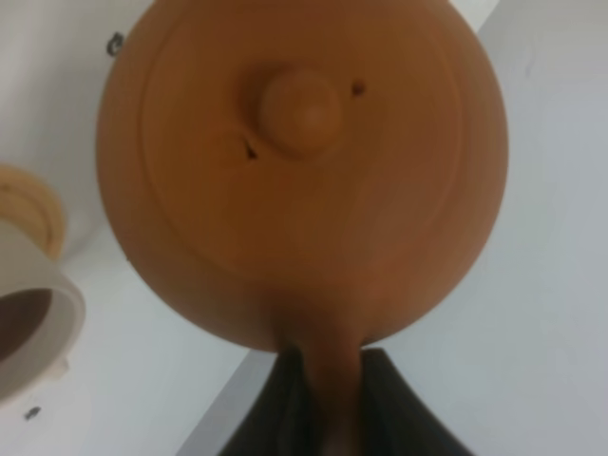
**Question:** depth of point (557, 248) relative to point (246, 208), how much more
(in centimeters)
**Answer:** About 31.3 cm.

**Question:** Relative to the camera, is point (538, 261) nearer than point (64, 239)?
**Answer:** No.

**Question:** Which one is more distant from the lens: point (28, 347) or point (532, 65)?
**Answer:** Point (532, 65).

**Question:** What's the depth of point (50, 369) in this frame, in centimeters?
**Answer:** About 20.0 cm.

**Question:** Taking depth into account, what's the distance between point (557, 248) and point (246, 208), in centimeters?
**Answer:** About 37.1 cm.

